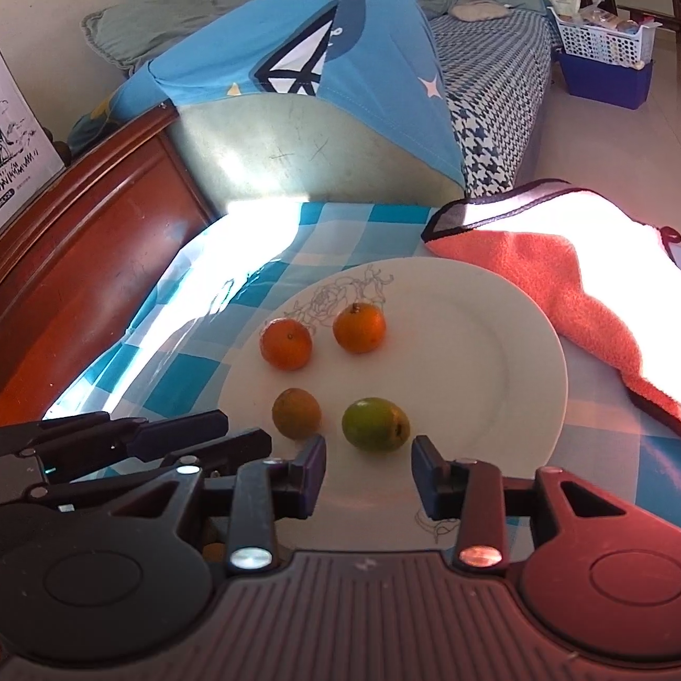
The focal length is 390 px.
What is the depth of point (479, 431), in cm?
18.3
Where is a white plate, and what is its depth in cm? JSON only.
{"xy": [475, 325], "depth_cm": 22.4}
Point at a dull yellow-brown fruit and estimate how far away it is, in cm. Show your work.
Pixel: (296, 413)
Edges: (274, 425), (318, 403)
Size in pixels = √((318 - 274)² + (425 - 403)²) = 49 px
Real size ≈ 2.7 cm
Distance from the camera = focal length × real size / size in pixels = 390 × 2.7 / 49 = 21.5 cm
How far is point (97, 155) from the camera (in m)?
0.284
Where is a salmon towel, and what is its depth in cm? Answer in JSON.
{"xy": [633, 294], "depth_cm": 18.5}
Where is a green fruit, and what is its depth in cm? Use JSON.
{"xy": [376, 423], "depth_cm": 15.9}
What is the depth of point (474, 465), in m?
0.093
